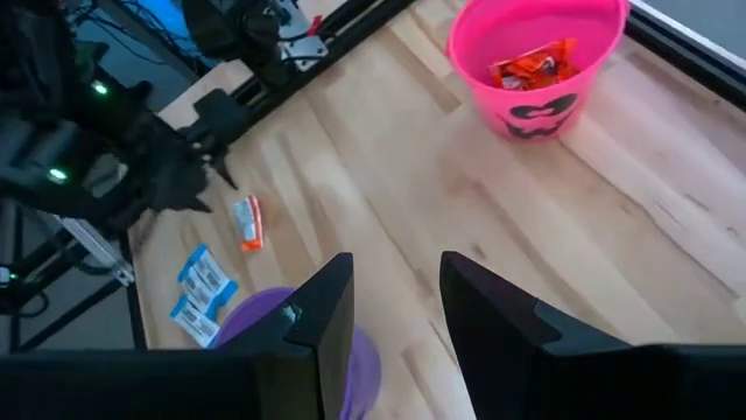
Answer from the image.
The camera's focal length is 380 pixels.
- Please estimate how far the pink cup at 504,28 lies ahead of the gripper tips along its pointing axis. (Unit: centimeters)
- 35.8 cm
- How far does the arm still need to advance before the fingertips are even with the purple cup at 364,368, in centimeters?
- 16.3 cm
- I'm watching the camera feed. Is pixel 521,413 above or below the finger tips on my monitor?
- below
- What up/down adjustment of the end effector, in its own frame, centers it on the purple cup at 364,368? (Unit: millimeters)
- down: 190 mm
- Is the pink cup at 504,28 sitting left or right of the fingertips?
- right
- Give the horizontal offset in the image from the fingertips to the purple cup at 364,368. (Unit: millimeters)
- left: 17 mm
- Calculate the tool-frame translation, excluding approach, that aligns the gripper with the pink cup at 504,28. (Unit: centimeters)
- right: 13.3 cm, then up: 9.4 cm
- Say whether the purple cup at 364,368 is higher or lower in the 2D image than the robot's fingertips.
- lower
